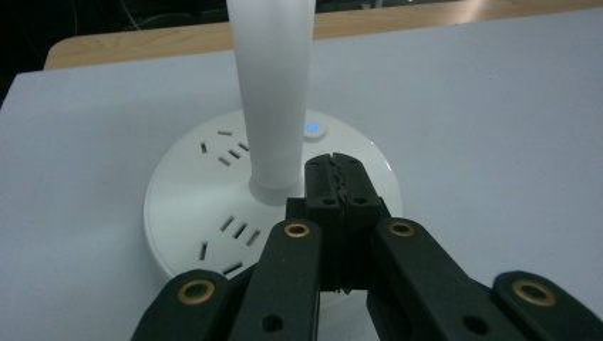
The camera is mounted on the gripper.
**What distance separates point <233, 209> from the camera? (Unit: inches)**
5 inches

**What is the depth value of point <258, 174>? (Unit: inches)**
5 inches

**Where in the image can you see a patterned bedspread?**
not visible

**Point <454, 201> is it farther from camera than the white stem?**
yes

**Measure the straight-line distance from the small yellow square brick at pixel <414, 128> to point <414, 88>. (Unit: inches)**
no small yellow square brick visible

